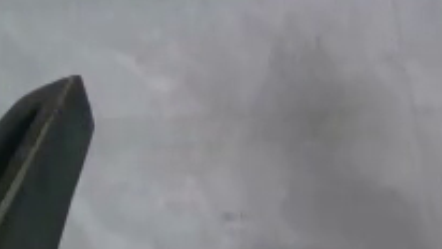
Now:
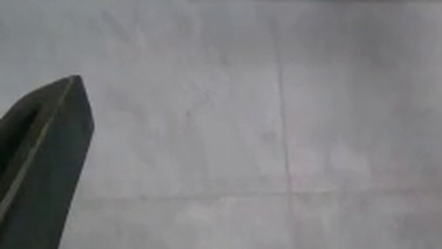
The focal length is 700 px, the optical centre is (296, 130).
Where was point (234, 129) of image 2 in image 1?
[358, 52]
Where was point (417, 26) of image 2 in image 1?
out of view
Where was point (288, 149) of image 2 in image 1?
[406, 68]
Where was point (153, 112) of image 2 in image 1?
[286, 38]
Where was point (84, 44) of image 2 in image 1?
out of view
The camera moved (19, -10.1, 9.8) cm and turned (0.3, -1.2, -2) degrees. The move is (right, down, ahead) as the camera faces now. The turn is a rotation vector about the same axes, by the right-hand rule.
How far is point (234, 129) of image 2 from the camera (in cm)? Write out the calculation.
In image 1: (358, 52)
Lens distortion: small
Without the rotation = (358, 52) rotated by (-0.3, 1.2, 2) degrees = (375, 58)
Parallax in x = 375 - 234 = 141 px
Pixels from centre = 375 - 296 = 79 px
Depth = (focal length * move right - pixels from centre * move ahead) / parallax = (700 * 19 - 79 * 9.8) / 141 = (13300 - 774.2) / 141 = 12525.8 / 141 = 88.8 cm
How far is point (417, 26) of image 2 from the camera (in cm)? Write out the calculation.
In image 1: out of view, so can't triangulate
Depth: about 99.5 cm
